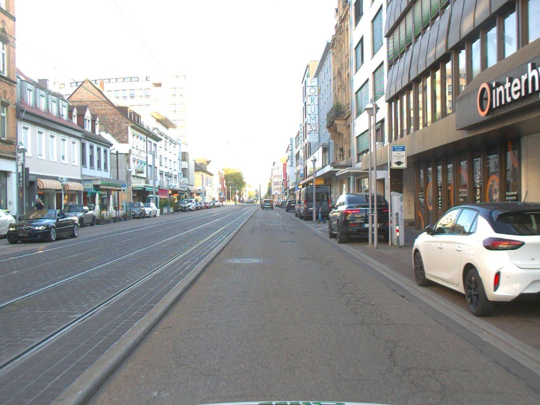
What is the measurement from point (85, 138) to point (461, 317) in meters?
46.8

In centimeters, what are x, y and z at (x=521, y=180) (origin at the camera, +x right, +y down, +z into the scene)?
(677, -56, 1465)

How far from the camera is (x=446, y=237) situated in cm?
849

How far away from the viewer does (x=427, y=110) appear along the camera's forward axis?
23496mm

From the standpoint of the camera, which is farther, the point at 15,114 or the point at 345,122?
the point at 345,122

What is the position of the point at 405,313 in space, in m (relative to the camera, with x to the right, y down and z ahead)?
(1.87, 1.46, 7.51)

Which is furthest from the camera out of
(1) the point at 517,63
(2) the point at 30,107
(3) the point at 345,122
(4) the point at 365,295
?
(3) the point at 345,122

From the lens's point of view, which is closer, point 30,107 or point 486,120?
point 486,120

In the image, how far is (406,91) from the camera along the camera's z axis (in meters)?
26.3

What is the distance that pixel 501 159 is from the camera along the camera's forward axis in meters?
15.9

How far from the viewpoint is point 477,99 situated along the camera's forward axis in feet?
43.0

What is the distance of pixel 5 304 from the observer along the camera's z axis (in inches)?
315

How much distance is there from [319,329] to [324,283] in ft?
12.2

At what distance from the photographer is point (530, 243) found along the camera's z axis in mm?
6818

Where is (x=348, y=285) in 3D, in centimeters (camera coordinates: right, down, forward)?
(143, 145, 995)

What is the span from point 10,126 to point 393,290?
1267 inches

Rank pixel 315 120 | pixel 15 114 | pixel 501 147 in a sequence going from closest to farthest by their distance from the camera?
1. pixel 501 147
2. pixel 15 114
3. pixel 315 120

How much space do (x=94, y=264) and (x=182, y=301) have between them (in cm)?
560

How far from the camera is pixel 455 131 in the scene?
15407mm

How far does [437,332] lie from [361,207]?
12.6m

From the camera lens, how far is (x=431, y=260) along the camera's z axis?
9.20 meters

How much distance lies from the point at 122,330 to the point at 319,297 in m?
3.56

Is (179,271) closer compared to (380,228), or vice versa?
(179,271)
